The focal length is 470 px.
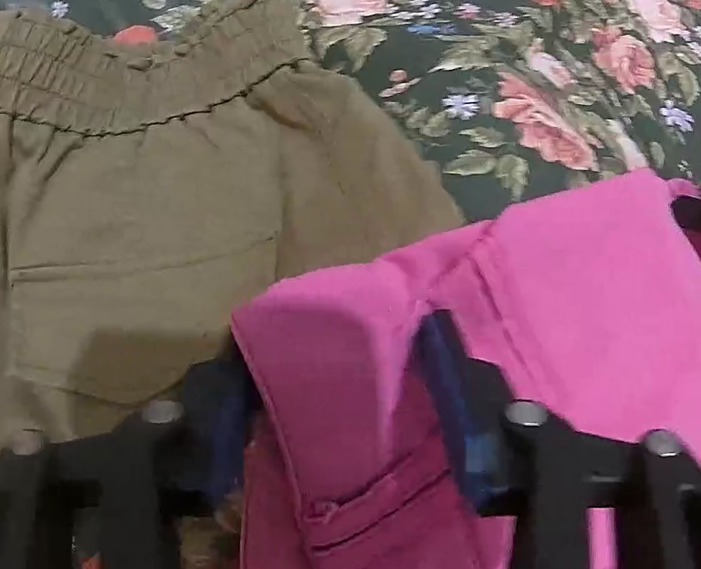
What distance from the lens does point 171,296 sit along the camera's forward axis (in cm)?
16.7

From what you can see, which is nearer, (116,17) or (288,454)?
(288,454)

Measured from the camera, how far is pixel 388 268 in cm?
11.5

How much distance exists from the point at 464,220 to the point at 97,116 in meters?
0.162

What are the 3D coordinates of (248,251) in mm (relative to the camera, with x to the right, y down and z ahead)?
(-37, -12, 171)

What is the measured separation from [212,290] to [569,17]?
27.8 centimetres

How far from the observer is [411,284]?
0.114m

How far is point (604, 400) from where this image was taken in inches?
4.75

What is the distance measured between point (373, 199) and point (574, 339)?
7.3cm

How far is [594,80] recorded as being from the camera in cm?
22.7

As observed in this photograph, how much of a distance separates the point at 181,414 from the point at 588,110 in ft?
0.722

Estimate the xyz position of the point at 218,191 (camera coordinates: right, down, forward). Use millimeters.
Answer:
(-52, -36, 179)

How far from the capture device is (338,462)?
0.341ft

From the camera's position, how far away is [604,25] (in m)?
0.270

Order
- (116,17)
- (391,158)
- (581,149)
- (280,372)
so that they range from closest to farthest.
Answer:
(280,372) < (391,158) < (581,149) < (116,17)

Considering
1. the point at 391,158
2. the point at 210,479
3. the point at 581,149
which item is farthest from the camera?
the point at 581,149

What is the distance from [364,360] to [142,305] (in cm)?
10.2

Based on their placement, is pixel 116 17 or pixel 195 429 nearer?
pixel 195 429

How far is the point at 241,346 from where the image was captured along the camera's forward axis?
0.338 feet

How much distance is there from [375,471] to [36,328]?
0.472 feet

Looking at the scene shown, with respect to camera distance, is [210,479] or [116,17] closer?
[210,479]

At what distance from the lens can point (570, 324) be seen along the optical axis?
121 millimetres

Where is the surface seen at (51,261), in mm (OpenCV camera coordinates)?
(-122, -5, 165)
